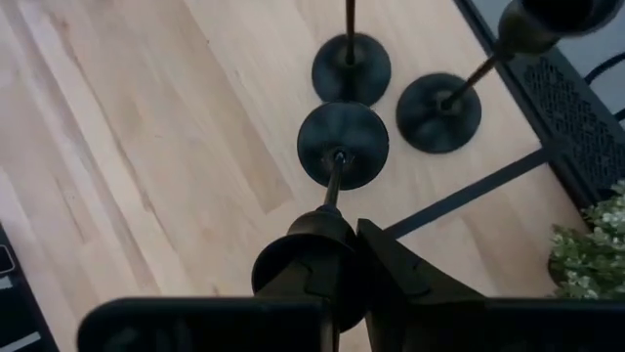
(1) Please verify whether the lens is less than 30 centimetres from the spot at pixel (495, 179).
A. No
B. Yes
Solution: B. Yes
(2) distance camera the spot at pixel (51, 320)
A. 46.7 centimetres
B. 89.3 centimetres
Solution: A. 46.7 centimetres
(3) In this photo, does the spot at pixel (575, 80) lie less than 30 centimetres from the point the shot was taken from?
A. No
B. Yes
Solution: A. No
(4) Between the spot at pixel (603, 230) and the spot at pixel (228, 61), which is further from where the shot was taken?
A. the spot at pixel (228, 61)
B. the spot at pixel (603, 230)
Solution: A. the spot at pixel (228, 61)
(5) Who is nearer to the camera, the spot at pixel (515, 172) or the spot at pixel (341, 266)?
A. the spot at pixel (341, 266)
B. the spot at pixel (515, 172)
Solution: A. the spot at pixel (341, 266)
